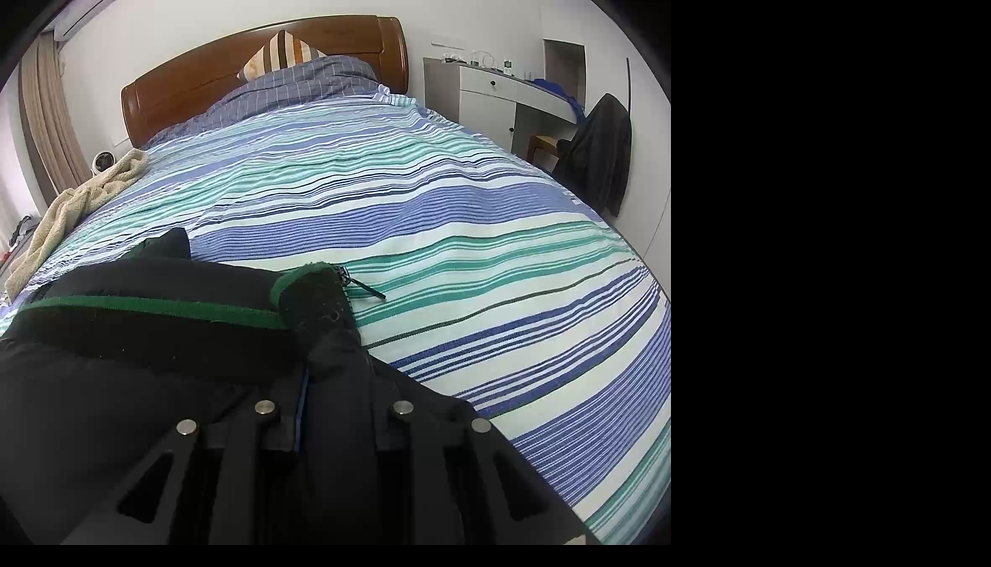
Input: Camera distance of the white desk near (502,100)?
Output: ~88.2 cm
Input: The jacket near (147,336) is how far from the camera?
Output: ~9.8 cm
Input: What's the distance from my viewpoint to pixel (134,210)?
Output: ~33.9 cm
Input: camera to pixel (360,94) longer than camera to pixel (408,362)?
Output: yes
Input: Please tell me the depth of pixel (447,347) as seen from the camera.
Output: ~11.8 cm
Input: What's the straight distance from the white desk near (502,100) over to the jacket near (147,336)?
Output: ~166.3 cm
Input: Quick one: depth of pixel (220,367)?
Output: ~10.4 cm
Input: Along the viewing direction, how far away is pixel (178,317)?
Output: ~9.9 cm
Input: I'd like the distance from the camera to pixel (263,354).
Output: ~10.5 cm
